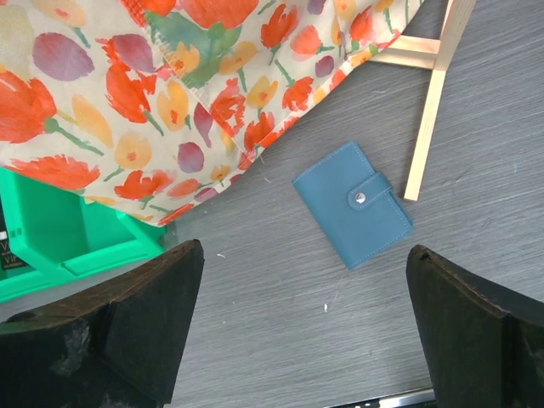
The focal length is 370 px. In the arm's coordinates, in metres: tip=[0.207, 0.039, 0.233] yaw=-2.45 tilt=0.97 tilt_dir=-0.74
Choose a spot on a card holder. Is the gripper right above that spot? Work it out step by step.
Card holder: at (352, 214)
Where the gripper would land: (349, 245)
Error right in the picture ≈ 0.003 m
Error up in the picture ≈ 0.029 m
Picture right, in the arm's axes = (cos(yaw), sin(yaw)) = (cos(-2.45), sin(-2.45)) = (-0.770, -0.638)
Picture up, in the arm's axes = (-sin(yaw), cos(yaw)) = (0.638, -0.770)
Move = error right · picture right + error up · picture up = 0.003 · (-0.770, -0.638) + 0.029 · (0.638, -0.770) = (0.016, -0.024) m
Target = tip + move = (0.207, 0.039) + (0.016, -0.024) = (0.223, 0.015) m
Length of the move = √(0.016² + (-0.024)²) = 0.029 m
Lined up (within 0.02 m)? 0.029 ≥ 0.02, so no
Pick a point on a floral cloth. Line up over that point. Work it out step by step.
Floral cloth: at (124, 85)
Where the gripper would land: (349, 245)
Error right in the picture ≈ -0.096 m
Error up in the picture ≈ 0.085 m
Picture right, in the arm's axes = (cos(yaw), sin(yaw)) = (cos(-2.45), sin(-2.45)) = (-0.770, -0.638)
Picture up, in the arm's axes = (-sin(yaw), cos(yaw)) = (0.638, -0.770)
Move = error right · picture right + error up · picture up = -0.096 · (-0.770, -0.638) + 0.085 · (0.638, -0.770) = (0.128, -0.004) m
Target = tip + move = (0.207, 0.039) + (0.128, -0.004) = (0.335, 0.035) m
Length of the move = √(0.128² + (-0.004)²) = 0.128 m
Lined up to begin with (within 0.02 m)? 0.128 ≥ 0.02, so no
